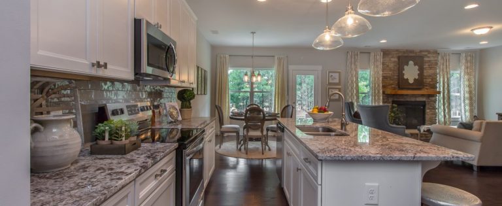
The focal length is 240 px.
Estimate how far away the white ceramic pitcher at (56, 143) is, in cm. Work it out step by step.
Edges: (56, 114), (56, 170)
Physical span ~ 22.6 cm
Span in the image = 170 - 114 = 56 px
Distance = focal length * physical span / span in the image = 240 * 22.6 / 56 = 96.9 cm
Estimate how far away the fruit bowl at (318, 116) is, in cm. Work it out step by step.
Edges: (307, 113), (333, 113)
Physical span ~ 31.0 cm
Span in the image = 333 - 307 = 26 px
Distance = focal length * physical span / span in the image = 240 * 31.0 / 26 = 286.2 cm
